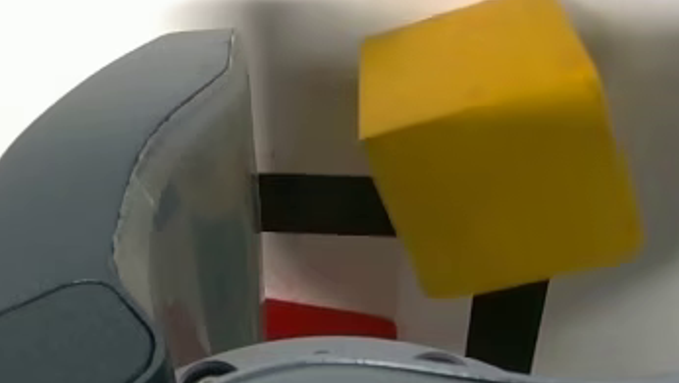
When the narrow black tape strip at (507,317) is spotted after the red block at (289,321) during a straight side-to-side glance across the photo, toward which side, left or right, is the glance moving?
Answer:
right
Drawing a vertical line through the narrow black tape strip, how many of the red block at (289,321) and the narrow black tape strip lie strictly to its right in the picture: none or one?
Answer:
none
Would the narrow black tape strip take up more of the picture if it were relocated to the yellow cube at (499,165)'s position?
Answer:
yes
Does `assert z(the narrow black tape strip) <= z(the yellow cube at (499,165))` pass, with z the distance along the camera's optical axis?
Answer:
no
